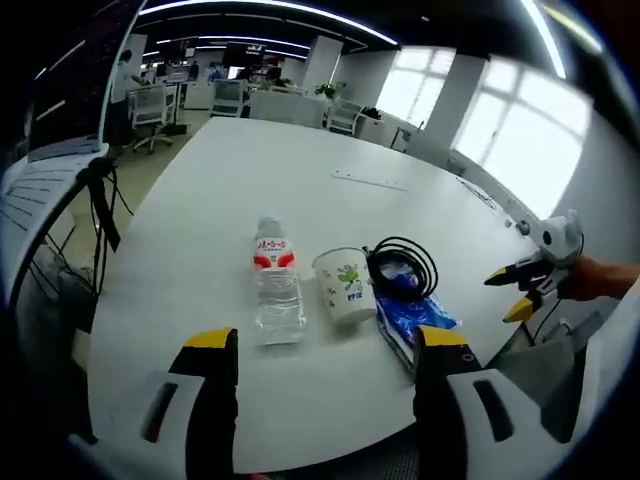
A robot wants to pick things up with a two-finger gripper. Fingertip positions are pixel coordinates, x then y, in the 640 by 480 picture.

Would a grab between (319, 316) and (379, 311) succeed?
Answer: Yes

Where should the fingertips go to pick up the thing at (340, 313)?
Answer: [[316, 302], [371, 279]]

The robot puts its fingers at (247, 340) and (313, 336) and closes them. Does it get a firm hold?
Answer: No

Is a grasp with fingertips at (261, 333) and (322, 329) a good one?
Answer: No

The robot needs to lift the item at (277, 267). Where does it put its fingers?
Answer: [[244, 288], [303, 286]]

